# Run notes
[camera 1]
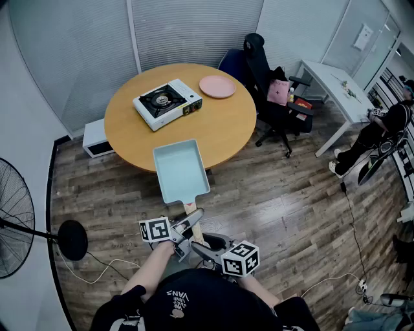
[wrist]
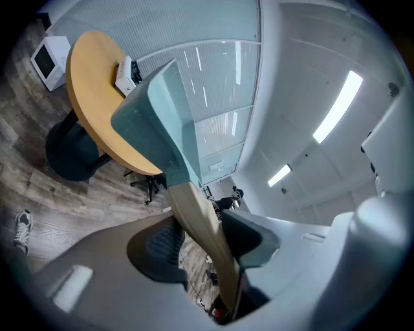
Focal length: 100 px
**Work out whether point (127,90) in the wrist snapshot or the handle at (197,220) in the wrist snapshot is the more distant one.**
point (127,90) in the wrist snapshot

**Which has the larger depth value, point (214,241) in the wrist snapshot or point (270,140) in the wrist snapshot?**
point (270,140) in the wrist snapshot

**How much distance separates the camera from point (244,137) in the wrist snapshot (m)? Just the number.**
2.37

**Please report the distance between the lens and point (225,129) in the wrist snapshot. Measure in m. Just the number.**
1.92

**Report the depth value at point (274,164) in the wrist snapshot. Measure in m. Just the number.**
2.80

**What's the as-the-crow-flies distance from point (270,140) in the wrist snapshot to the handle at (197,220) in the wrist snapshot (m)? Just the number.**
3.29

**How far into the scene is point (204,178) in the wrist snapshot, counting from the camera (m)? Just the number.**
3.49

